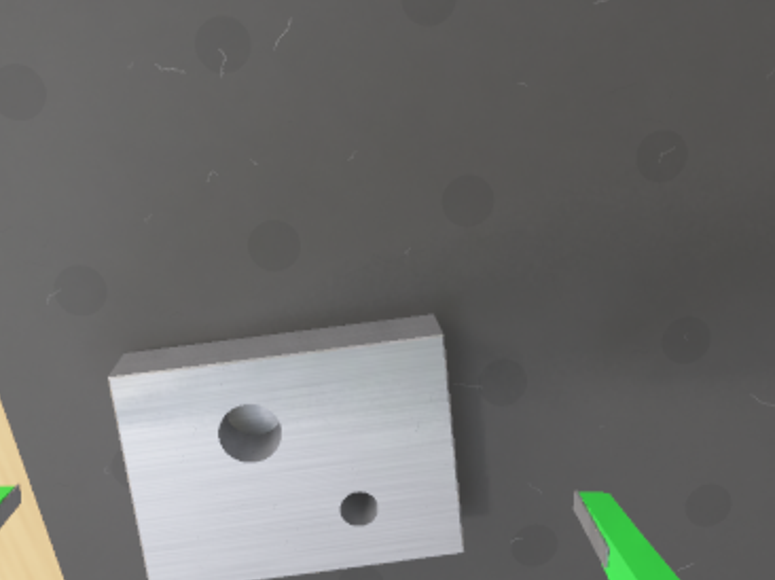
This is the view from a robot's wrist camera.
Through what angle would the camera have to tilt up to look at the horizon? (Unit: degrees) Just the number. 74
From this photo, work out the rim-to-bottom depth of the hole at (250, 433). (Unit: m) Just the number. 0.015
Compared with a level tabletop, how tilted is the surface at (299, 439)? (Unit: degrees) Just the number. 0
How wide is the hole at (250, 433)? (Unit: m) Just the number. 0.015
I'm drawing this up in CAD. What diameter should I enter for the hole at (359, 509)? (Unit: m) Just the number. 0.009
